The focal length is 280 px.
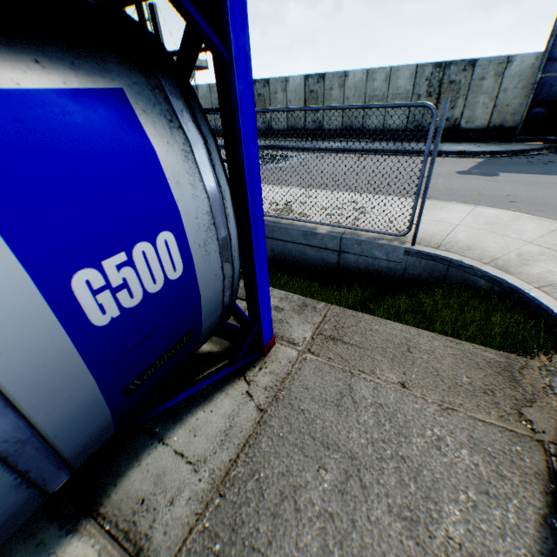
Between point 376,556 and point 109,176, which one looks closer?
point 109,176

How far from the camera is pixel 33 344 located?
1.09m

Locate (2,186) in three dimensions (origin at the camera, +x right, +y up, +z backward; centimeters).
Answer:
(-96, 32, -97)

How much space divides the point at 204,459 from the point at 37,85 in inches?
95.9

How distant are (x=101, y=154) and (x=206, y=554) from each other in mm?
2318

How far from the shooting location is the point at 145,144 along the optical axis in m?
1.41

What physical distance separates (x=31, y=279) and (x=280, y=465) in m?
2.00

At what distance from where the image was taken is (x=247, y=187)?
6.68ft

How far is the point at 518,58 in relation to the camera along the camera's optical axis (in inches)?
476

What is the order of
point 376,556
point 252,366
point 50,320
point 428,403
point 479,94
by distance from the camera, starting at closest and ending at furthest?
1. point 50,320
2. point 376,556
3. point 428,403
4. point 252,366
5. point 479,94

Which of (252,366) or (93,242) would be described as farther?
(252,366)

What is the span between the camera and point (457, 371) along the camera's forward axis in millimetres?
2727

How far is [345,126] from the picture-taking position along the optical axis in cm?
1666

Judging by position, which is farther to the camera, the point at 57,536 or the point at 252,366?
the point at 252,366

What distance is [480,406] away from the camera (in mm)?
2410

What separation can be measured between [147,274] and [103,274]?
232 millimetres

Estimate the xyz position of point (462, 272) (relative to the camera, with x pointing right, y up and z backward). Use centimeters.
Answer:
(297, 9, -449)

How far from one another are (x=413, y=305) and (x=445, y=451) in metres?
2.16

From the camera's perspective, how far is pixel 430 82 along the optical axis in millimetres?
13859

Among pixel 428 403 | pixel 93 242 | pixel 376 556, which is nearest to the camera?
pixel 93 242

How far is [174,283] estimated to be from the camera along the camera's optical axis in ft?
5.47

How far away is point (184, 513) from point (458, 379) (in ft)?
8.37

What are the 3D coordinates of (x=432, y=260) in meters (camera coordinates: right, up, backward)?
(2.65, 0.31, -4.78)
